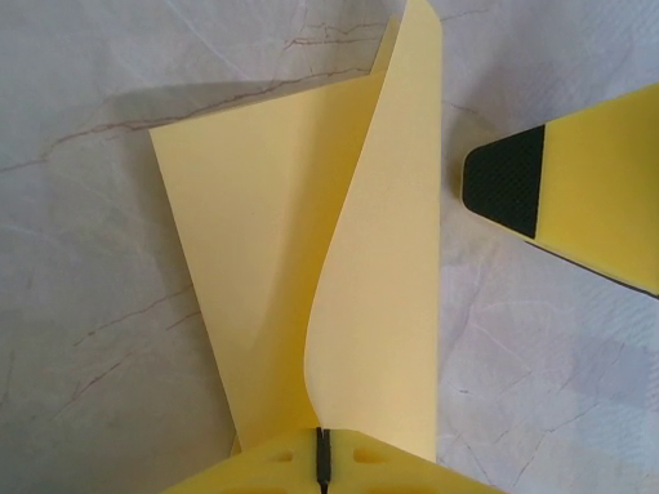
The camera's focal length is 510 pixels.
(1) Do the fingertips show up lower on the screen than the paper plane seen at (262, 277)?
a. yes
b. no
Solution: a
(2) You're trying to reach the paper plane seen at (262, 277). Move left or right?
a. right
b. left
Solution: b
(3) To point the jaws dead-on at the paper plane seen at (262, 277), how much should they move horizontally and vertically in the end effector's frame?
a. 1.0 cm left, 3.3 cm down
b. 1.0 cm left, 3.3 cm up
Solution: b
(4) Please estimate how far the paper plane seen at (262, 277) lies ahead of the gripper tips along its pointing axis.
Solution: 0.8 cm
